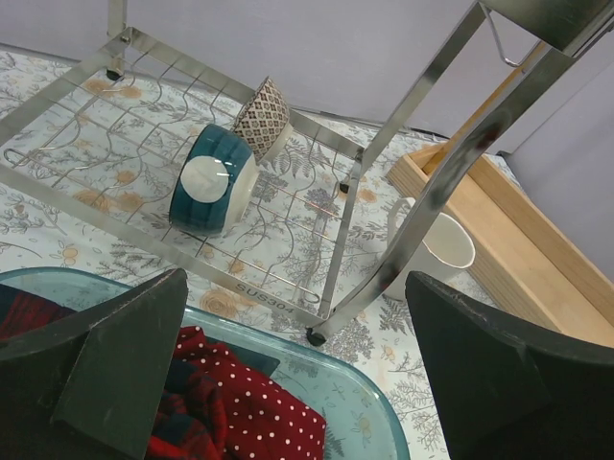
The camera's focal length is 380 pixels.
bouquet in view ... False
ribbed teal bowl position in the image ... <212, 179>
